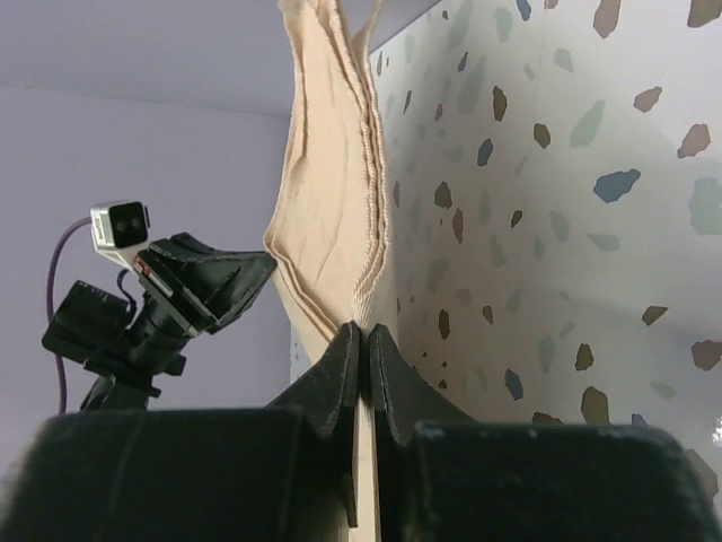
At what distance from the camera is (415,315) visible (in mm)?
323

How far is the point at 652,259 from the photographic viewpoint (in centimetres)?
15.2

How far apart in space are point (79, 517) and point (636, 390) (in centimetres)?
17.6

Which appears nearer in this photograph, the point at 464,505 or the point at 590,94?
the point at 464,505

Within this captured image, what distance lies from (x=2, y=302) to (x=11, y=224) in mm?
126

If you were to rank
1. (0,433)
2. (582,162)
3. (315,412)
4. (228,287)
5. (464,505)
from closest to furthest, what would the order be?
1. (464,505)
2. (315,412)
3. (582,162)
4. (228,287)
5. (0,433)

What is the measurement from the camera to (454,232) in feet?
0.894

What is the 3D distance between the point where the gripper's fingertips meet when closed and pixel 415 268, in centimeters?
17.9

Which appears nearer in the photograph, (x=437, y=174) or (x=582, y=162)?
(x=582, y=162)

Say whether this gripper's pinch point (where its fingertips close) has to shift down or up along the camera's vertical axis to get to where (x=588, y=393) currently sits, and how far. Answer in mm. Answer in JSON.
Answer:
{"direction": "down", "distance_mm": 29}

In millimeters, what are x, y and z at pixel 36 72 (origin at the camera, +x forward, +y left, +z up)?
(574, 436, 268)

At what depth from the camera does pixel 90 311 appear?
1.393ft

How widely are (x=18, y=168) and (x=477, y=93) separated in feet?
2.399

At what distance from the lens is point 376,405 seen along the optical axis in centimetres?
8.0

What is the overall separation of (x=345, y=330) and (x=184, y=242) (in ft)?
1.159

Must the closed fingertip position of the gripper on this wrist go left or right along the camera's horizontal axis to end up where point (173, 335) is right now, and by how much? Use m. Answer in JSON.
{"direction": "left", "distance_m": 0.193}

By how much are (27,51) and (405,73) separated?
1.487 feet

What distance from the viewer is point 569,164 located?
0.610 feet

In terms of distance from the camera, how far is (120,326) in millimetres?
438

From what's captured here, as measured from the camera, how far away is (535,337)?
208 millimetres

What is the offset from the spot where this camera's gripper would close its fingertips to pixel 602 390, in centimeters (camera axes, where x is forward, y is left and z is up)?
(2.3, -9.3, -2.6)

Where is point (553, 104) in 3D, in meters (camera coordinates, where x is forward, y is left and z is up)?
(0.193, -0.080, 0.076)

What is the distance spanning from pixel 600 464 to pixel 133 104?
0.834 metres

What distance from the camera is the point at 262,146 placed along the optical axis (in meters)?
0.788

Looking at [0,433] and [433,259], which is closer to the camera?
[433,259]

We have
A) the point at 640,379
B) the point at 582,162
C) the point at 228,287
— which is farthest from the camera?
the point at 228,287

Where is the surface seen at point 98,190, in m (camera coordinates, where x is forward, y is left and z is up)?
(0.711, 0.439, 0.142)
